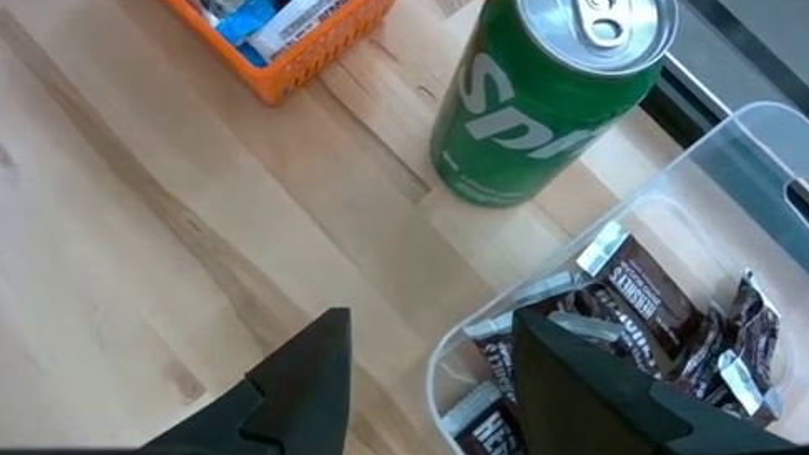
Prompt: How far in front of the tool tip does the orange basket at (274,78) sit along the gripper's axis, ignoring sideways offset?
Response: 14.9 cm

Prompt: In the wrist-mounted camera's picture, how far above or below the tool's aim does the orange basket at (274,78) appear?
Response: Up by 4.2 cm

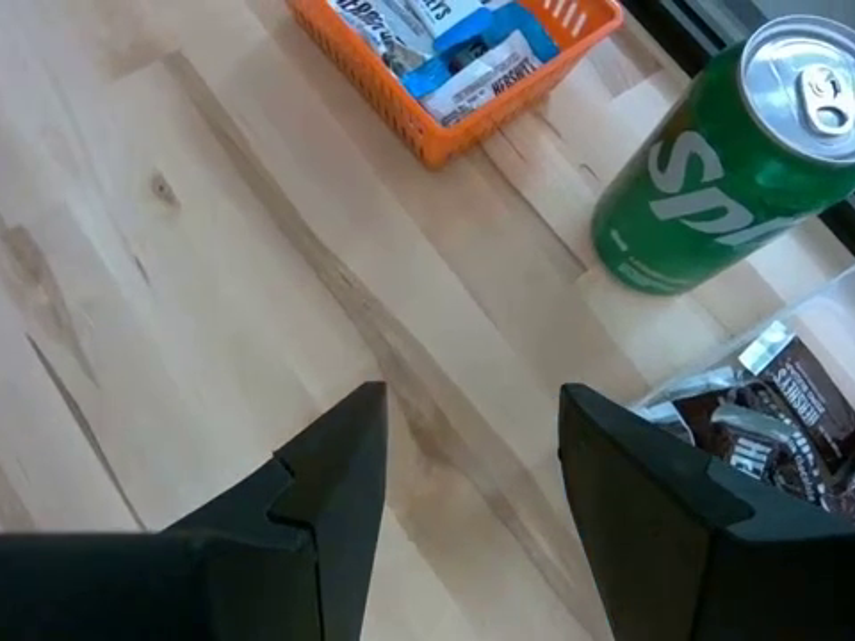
Prompt: How far in front of the tool tip does the orange basket at (350,52) sit along the gripper's axis, ignoring sideways offset?
Response: 19.6 cm

Prompt: In the wrist-mounted camera's picture, how far above or below the tool's aim does the orange basket at (350,52) appear?
Response: Up by 7.6 cm

